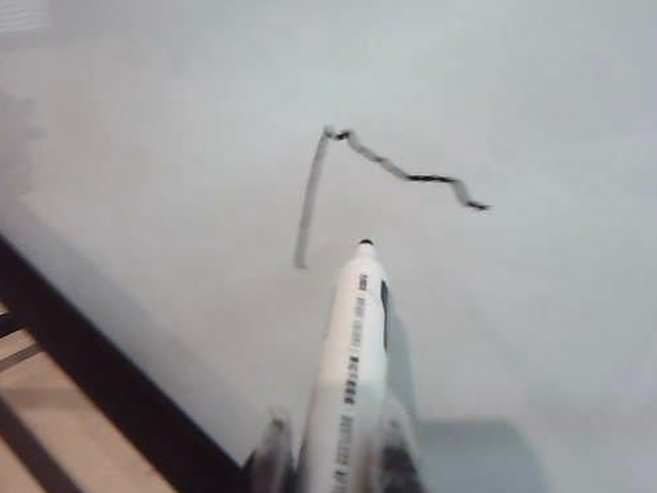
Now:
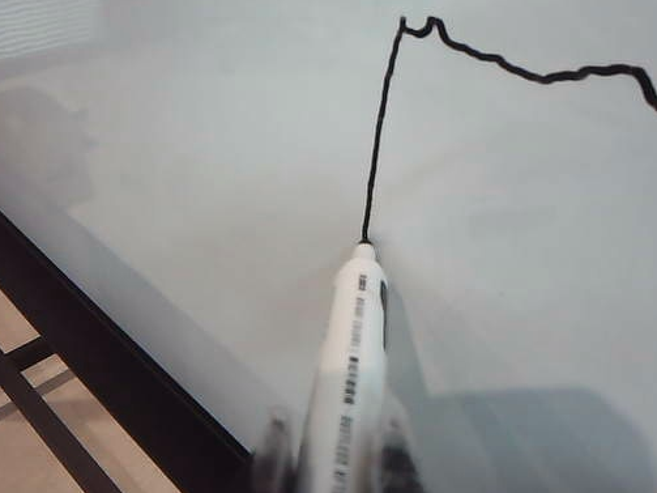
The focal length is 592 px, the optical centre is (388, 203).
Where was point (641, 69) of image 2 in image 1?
[458, 181]
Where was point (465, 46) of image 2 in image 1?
[364, 149]
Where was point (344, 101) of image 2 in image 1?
[285, 170]
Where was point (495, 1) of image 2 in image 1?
[381, 129]
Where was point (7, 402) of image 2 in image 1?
out of view
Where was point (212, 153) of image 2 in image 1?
[182, 190]
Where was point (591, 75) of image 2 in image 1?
[431, 181]
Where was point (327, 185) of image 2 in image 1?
[270, 224]
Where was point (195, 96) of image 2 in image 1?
[173, 147]
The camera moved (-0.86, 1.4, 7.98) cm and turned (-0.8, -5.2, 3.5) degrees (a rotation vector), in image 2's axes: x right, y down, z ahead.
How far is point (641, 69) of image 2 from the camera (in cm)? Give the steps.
Match in image 1: (458, 181)
Lens distortion: small
With the camera's turn undone = (458, 181) rotated by (0.8, 5.2, -3.5) degrees = (511, 166)
Parallax in x = 511 − 641 = -130 px
Pixels from centre = 511 − 388 = 123 px
Depth = (focal length × move right − pixels from centre × move ahead) / parallax = (592 × (-0.86) − 123 × 7.98) / (-130) = (-509.12 − 981.54) / (-130) = -1490.66 / (-130) = 11.5 cm
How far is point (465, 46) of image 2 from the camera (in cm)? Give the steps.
Match in image 1: (364, 149)
Lens distortion: small
With the camera's turn undone = (364, 149) rotated by (0.8, 5.2, -3.5) degrees = (414, 141)
Parallax in y = 141 − 46 = 95 px
Pixels from centre = 141 − 203 = -62 px
Depth = (focal length × move down − pixels from centre × move ahead) / parallax = (592 × 1.4 − (-62) × 7.98) / 95 = (828.8 − (-494.76)) / 95 = 1323.56 / 95 = 13.9 cm
